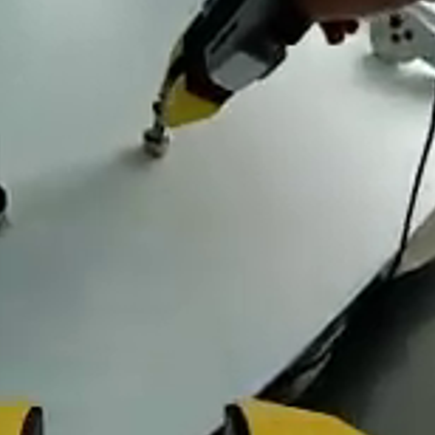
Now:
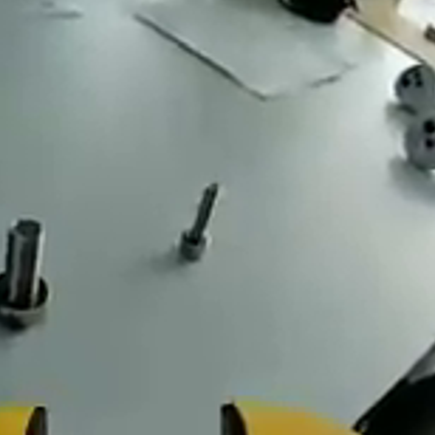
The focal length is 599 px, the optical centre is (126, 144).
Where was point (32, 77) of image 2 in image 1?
out of view
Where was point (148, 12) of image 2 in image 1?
out of view
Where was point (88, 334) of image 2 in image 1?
[51, 241]
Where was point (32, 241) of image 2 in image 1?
out of view
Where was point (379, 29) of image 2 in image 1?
out of view
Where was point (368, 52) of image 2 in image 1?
out of view
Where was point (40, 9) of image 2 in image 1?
out of view
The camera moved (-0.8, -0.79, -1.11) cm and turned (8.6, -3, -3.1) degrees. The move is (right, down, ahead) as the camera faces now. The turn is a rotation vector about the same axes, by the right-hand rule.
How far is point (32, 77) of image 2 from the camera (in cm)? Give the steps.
In image 1: out of view, so can't triangulate
Depth ≈ 61.0 cm
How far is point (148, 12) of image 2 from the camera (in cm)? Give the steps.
In image 1: out of view, so can't triangulate
Depth ≈ 83.6 cm
